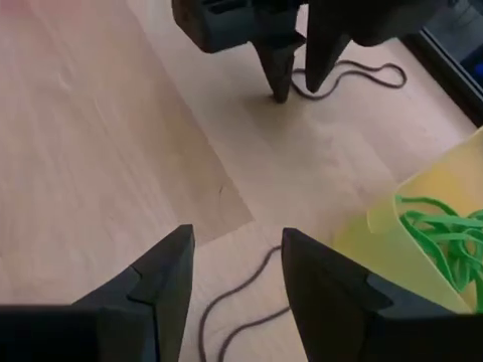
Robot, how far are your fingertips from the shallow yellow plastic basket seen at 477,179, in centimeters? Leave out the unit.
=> 30.3
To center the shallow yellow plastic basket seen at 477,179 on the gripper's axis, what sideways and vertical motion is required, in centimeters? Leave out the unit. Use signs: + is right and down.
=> [23.5, 4.6]
